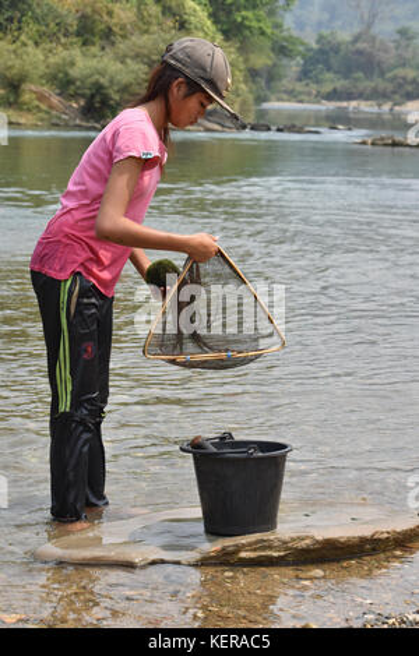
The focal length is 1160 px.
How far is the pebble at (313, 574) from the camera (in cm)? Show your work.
Edge pixels: (299, 576), (324, 573)
Actual size ≈ 9.3 cm
Size in the image = √((324 − 299)² + (576 − 573)²) = 25 px
Depth = focal length × actual size / size in the image = 1160 × 9.3 / 25 = 431.5 cm
